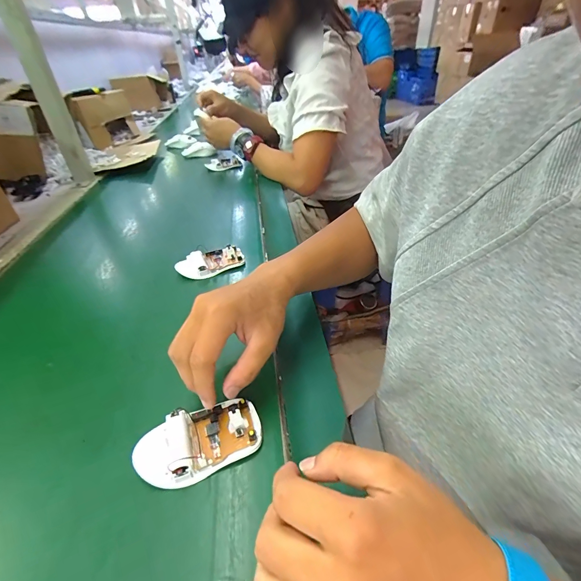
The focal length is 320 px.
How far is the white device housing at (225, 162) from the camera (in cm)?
86.3
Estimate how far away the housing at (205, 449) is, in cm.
26.0
